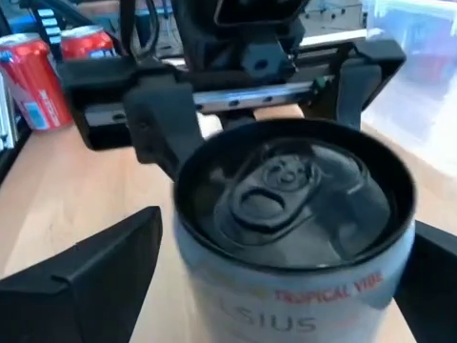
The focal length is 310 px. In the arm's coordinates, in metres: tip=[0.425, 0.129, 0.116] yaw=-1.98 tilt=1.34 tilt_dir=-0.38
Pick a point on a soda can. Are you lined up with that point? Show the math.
Soda can: pixel (295, 199)
Spot straight below the gripper: (269, 224)
Gap right in the image ≈ 0.007 m
Gap up in the image ≈ -0.016 m (as if seen from straight overhead; perspective puts the point's pixel above the landing spot)
Image right, in the arm's axes = (cos(yaw), sin(yaw)) = (cos(-1.98), sin(-1.98)) = (-0.398, -0.917)
Image up, in the arm's axes = (-sin(yaw), cos(yaw)) = (0.917, -0.398)
Move = gap right × image right + gap up × image up = 0.007 × (-0.398, -0.917) + (-0.016) × (0.917, -0.398) = (-0.017, 0.000) m
Goal = tip + move = (0.425, 0.129) + (-0.017, 0.000) = (0.408, 0.129) m
Length of the move = √((-0.017)² + 0.000²) = 0.017 m
Lined up (within 0.02 m)? 0.017 < 0.02, so yes
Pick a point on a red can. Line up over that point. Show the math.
Red can: pixel (21, 51)
Spot straight below the gripper: (269, 224)
Gap right in the image ≈ -0.287 m
Gap up in the image ≈ 0.319 m
Image right, in the arm's axes = (cos(yaw), sin(yaw)) = (cos(-1.98), sin(-1.98)) = (-0.398, -0.917)
Image up, in the arm's axes = (-sin(yaw), cos(yaw)) = (0.917, -0.398)
Move = gap right × image right + gap up × image up = -0.287 × (-0.398, -0.917) + 0.319 × (0.917, -0.398) = (0.407, 0.136) m
Goal = tip + move = (0.425, 0.129) + (0.407, 0.136) = (0.832, 0.265) m
Length of the move = √(0.407² + 0.136²) = 0.429 m
Lined up to begin with (within 0.02 m)? 0.429 ≥ 0.02, so no
